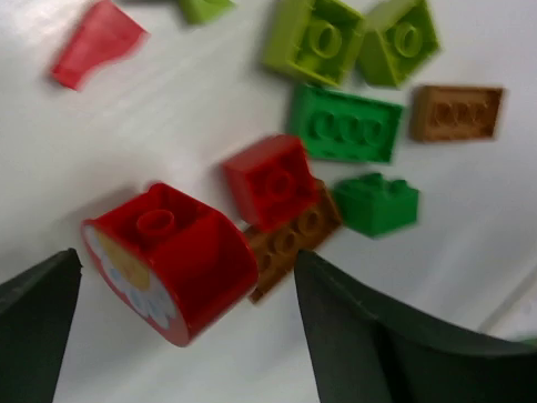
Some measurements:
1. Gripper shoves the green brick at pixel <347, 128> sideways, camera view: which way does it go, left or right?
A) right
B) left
A) right
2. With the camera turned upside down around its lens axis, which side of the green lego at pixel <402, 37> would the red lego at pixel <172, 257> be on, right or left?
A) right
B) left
A) right
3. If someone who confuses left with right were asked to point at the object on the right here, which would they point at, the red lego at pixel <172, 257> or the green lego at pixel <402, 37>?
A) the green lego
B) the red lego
B) the red lego
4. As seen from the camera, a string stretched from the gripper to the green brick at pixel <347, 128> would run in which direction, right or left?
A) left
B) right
B) right
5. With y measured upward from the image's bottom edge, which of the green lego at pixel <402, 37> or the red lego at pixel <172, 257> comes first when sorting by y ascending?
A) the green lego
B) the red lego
B) the red lego
